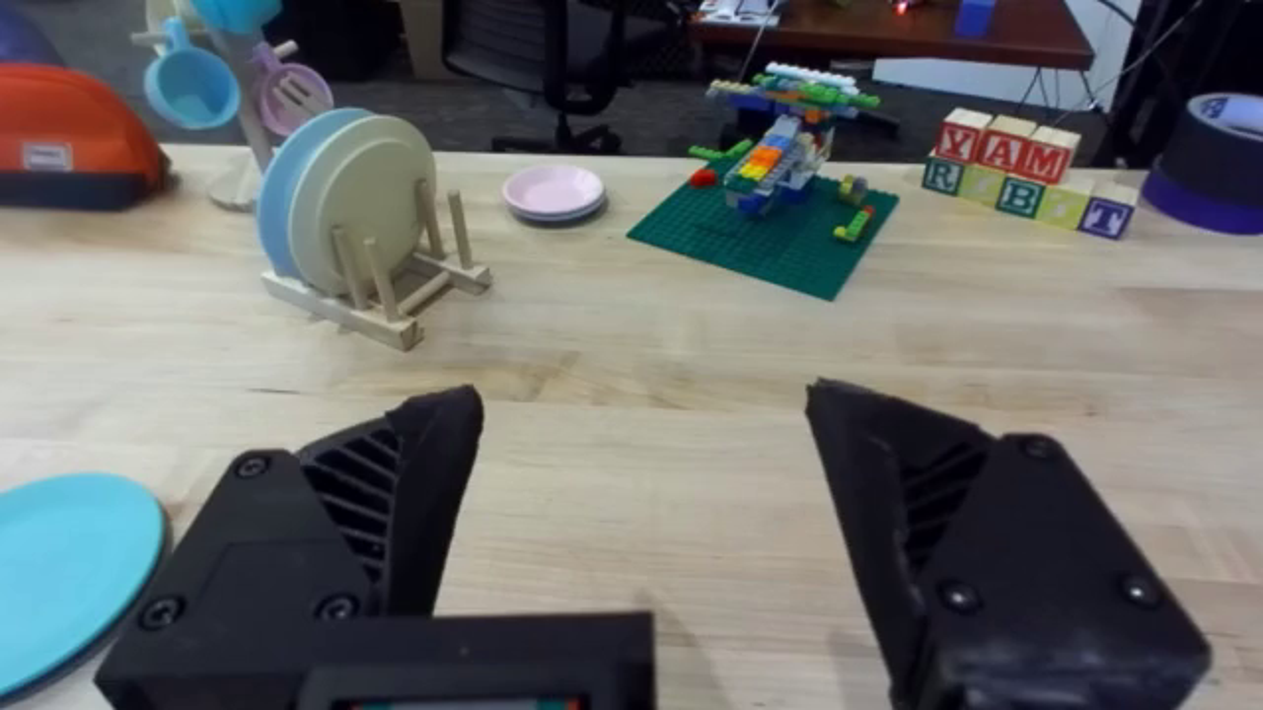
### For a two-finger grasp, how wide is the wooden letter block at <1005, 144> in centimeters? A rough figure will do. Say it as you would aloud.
three centimetres

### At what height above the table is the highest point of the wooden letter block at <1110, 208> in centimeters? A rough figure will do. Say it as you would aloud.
three centimetres

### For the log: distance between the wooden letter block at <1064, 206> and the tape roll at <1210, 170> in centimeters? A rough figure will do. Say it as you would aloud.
ten centimetres

